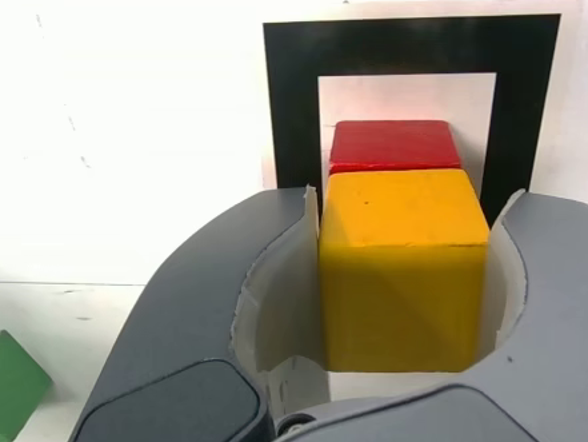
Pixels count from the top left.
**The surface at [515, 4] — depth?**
Depth: 16.7 cm.

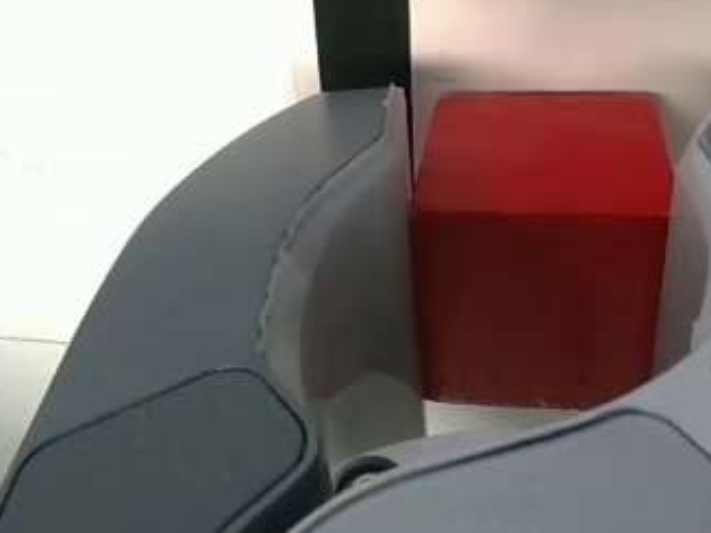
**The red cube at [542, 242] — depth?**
Depth: 12.1 cm.

